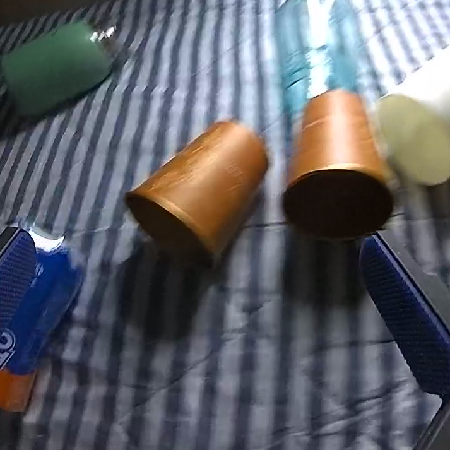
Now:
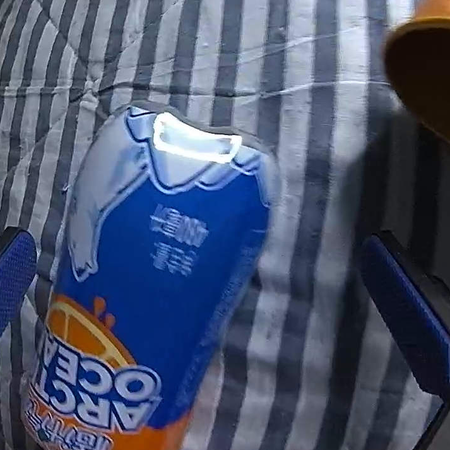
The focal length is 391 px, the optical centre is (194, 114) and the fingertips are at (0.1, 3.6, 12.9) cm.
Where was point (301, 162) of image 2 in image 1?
[97, 263]
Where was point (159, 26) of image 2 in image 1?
[44, 191]
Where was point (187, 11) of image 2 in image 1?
[59, 185]
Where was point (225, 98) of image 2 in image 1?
[69, 232]
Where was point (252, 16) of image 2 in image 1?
[90, 192]
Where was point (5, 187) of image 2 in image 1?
out of view
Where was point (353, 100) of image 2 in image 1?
[127, 234]
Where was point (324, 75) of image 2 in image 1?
[116, 223]
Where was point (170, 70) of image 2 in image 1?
[45, 215]
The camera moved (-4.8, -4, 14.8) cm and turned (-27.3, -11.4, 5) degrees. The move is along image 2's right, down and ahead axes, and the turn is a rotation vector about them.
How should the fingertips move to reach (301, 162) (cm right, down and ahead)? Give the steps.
In image 1: (97, 263)
Lens distortion: too large to triangulate
Depth ≈ 13.7 cm
Right of the camera ≈ 3.9 cm
Down from the camera ≈ 1.7 cm
From the fingertips = (right, down, depth) - fingertips = (3.9, 1.7, 13.7) - (0.1, 3.6, 12.9) = (3.8, -1.9, 0.8) cm
Between the fingers? maybe
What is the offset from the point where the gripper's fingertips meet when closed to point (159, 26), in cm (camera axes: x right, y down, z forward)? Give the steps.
In image 1: (44, 191)
Lens distortion: too large to triangulate
Depth ≈ 18.2 cm
Right of the camera = (x - centre x) · depth / focal length = (159 - 194) · 18.2 / 391 = -1.6 cm
Down from the camera = (y - centre y) · depth / focal length = (26 - 114) · 18.2 / 391 = -4.1 cm
From the fingertips = (right, down, depth) - fingertips = (-1.6, -4.1, 18.2) - (0.1, 3.6, 12.9) = (-1.7, -7.7, 5.3) cm
Between the fingers? no
